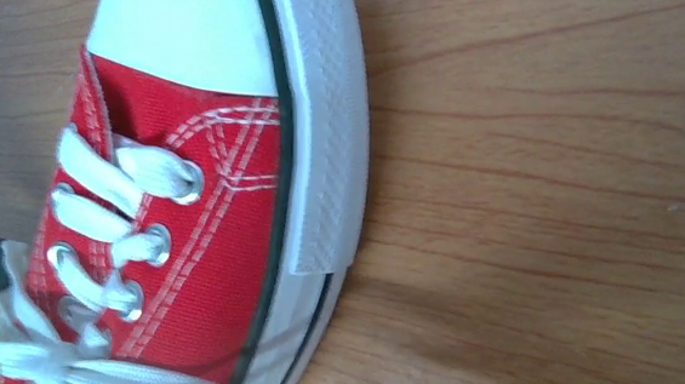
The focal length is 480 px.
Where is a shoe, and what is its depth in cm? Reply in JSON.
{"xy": [167, 303], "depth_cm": 10.6}
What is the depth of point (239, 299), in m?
0.109
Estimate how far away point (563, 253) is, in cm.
10.7
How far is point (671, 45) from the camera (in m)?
0.098
